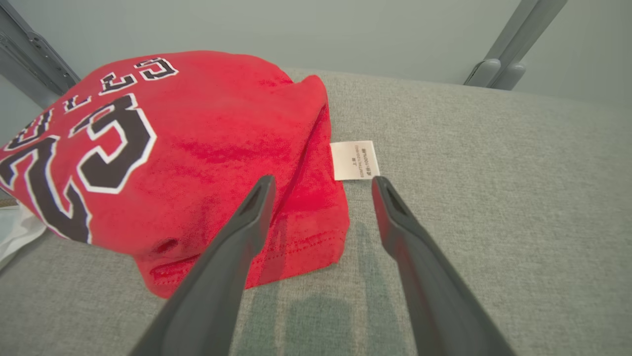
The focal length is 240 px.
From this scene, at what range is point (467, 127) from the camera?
0.645 feet

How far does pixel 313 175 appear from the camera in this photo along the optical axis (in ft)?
0.538

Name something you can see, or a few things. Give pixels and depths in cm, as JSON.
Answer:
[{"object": "folded red jersey", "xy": [197, 148], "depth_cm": 12.5}]

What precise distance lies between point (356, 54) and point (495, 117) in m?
0.345

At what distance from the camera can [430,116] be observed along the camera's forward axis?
0.203 m

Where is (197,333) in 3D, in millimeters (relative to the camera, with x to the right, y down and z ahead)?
(-27, 37, 52)

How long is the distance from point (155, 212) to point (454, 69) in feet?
1.857

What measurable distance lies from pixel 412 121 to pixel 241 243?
0.174 metres

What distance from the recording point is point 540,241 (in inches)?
5.64

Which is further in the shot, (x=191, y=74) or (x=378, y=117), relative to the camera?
(x=378, y=117)

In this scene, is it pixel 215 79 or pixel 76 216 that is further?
pixel 215 79

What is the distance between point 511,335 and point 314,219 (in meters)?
0.119

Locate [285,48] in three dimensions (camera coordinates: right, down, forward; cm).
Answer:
(-6.3, -25.0, 49.1)

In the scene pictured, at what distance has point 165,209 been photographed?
0.111m

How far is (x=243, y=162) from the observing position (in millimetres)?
135

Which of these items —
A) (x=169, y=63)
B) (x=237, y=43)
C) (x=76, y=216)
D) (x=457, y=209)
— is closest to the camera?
(x=76, y=216)

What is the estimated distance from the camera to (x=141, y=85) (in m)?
0.159

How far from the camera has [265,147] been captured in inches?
5.58
